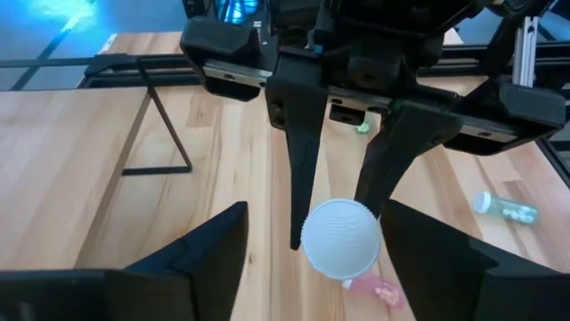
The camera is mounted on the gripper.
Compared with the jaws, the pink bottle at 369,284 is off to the right.
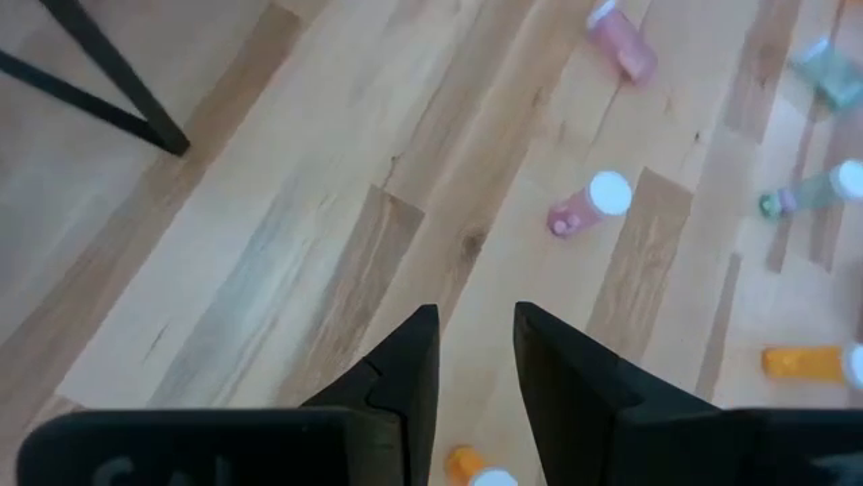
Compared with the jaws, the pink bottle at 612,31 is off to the right.
